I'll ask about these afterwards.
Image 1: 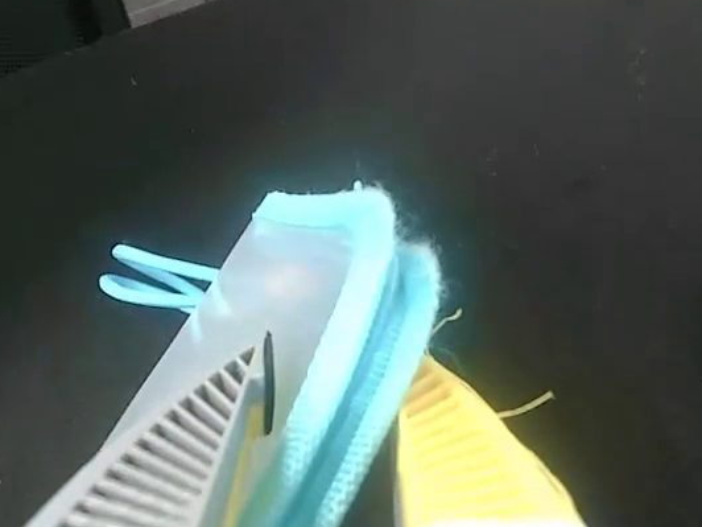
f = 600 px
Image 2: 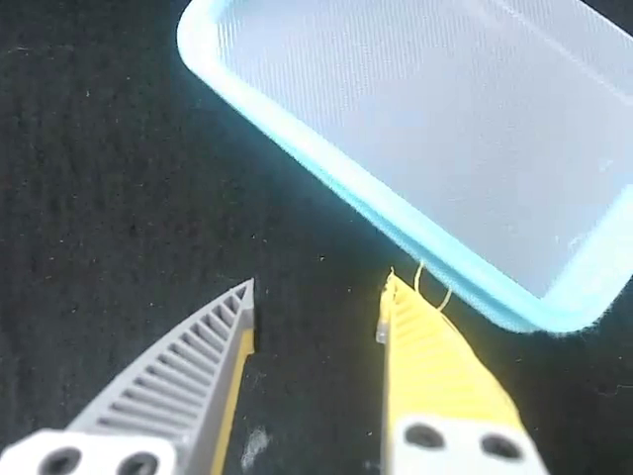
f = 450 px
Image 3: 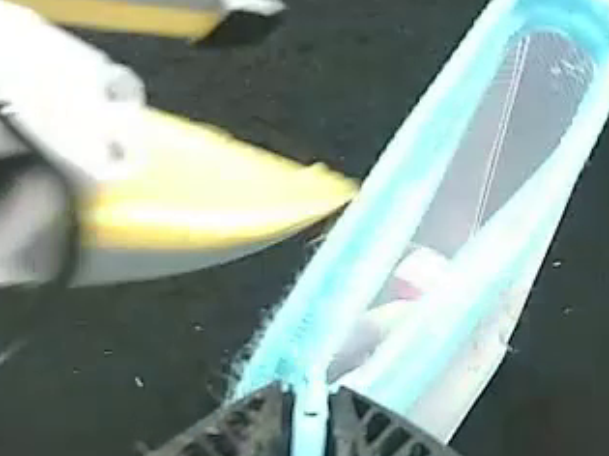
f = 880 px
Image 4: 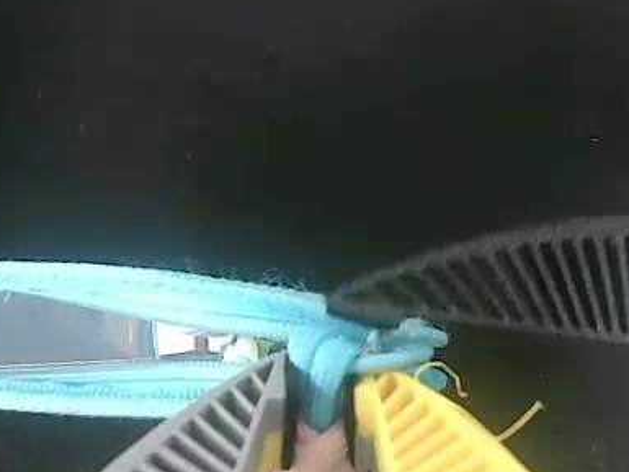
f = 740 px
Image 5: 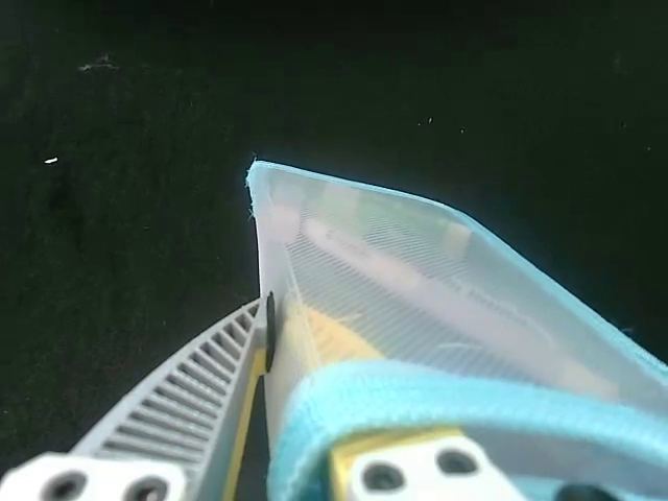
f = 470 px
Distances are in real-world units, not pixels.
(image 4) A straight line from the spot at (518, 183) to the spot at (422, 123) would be 7 centimeters long.
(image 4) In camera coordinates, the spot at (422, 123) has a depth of 42 centimeters.
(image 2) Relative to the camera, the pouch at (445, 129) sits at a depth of 21 centimeters.
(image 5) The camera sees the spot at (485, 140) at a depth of 36 centimeters.
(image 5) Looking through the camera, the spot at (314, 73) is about 37 centimeters away.
